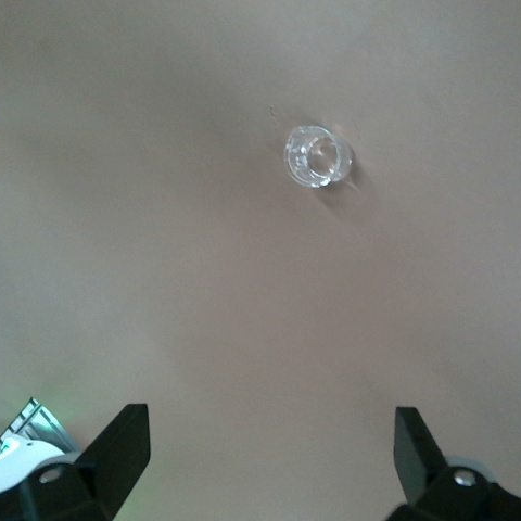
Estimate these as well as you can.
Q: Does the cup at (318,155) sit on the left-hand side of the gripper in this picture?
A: No
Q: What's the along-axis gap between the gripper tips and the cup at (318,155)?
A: Approximately 254 millimetres.
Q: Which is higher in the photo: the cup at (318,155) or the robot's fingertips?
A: The cup at (318,155).
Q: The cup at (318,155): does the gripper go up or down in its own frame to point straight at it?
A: Up.
